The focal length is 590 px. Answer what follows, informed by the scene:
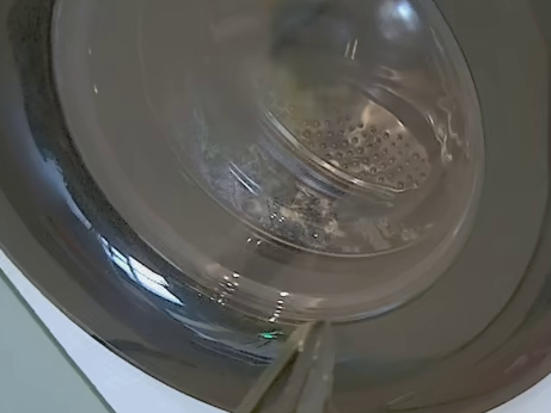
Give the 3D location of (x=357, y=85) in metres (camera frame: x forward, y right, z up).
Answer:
(0.404, 0.055, 0.082)

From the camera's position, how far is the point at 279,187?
1.568 ft

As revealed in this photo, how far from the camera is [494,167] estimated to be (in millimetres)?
352

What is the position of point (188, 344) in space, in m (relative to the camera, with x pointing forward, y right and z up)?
(0.535, -0.072, -0.118)

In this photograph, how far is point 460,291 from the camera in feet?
1.332

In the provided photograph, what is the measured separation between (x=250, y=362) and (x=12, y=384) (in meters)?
0.338

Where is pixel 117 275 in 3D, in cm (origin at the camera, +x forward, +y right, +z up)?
(53.3, -12.4, -5.7)

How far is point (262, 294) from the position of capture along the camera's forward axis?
51.8 centimetres

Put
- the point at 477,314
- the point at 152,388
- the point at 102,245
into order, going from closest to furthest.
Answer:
1. the point at 477,314
2. the point at 102,245
3. the point at 152,388

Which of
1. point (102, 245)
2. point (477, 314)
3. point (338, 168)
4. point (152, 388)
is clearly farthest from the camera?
point (152, 388)

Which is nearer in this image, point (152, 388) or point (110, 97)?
point (110, 97)

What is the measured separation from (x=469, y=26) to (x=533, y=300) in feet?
0.599

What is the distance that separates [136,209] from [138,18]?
5.97 inches

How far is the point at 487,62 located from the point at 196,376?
36.5 centimetres

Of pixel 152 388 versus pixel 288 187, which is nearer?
pixel 288 187

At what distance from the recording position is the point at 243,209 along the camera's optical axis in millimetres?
503

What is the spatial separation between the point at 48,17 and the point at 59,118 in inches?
2.93

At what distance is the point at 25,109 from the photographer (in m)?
0.477

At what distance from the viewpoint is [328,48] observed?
40.0 cm

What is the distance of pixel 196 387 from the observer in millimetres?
543

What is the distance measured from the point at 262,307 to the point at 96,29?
0.784ft

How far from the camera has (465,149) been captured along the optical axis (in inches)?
14.63
